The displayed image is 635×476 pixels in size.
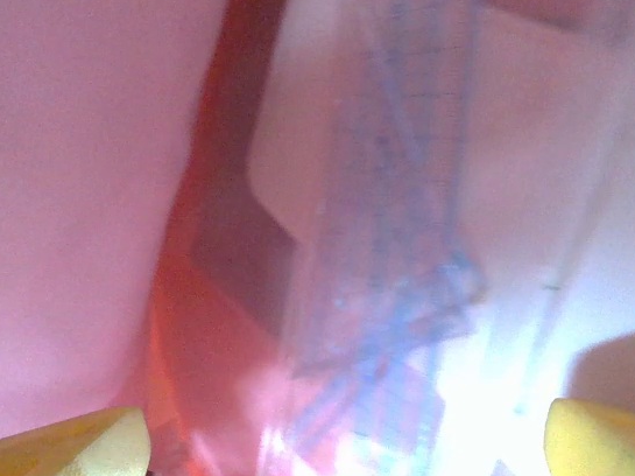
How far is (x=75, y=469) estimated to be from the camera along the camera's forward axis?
0.07 m

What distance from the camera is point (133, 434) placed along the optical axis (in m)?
0.09

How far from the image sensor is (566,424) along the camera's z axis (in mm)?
81

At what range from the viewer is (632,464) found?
0.209ft

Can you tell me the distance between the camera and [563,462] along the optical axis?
8.2 cm

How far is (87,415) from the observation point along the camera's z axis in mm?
86

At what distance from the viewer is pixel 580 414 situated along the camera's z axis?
0.08m

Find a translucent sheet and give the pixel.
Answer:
[393,266]

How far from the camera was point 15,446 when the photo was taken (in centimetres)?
7.4

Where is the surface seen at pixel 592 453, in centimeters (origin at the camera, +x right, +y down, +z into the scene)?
(4.6, 3.6, 7.3)
